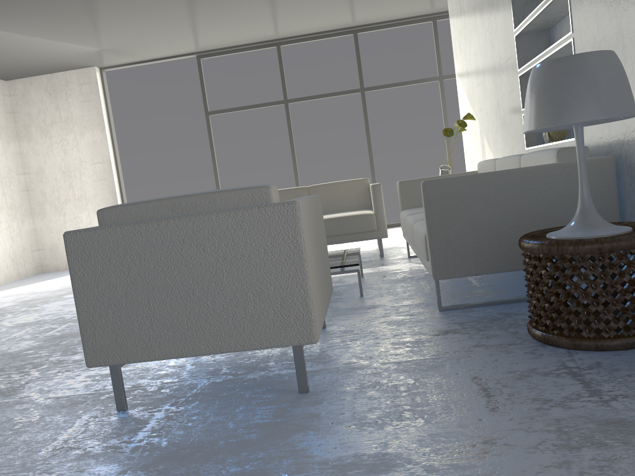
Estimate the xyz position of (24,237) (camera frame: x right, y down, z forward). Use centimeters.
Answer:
(-371, -1, 697)

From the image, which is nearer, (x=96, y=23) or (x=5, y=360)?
(x=5, y=360)

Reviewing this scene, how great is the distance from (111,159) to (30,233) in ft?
4.73

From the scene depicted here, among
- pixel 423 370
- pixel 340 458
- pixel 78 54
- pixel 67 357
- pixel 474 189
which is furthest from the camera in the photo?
pixel 78 54

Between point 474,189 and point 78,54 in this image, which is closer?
point 474,189

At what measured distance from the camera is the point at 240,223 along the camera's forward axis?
1.65 meters

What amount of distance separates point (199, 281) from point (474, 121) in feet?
13.2

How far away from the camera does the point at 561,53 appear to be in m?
2.99

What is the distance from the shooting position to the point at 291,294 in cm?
166

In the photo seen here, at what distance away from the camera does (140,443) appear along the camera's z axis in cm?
150

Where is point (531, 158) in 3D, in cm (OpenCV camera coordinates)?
(106, -40, 273)

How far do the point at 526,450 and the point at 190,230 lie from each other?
1.08 meters

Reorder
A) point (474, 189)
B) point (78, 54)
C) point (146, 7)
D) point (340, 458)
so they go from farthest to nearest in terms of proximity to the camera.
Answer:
point (78, 54)
point (146, 7)
point (474, 189)
point (340, 458)

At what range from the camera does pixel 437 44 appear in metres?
6.66

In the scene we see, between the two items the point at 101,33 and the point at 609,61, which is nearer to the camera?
the point at 609,61

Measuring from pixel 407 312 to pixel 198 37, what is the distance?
4.89 metres

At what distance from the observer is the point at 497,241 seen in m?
2.37

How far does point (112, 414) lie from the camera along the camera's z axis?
5.73ft

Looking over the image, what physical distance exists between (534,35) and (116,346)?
3153 mm

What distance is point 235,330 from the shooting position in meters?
1.68

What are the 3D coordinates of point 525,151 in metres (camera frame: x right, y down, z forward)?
(1.37, -0.57, 3.62)

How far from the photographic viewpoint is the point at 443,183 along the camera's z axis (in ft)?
7.75

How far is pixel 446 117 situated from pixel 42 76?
16.7 ft
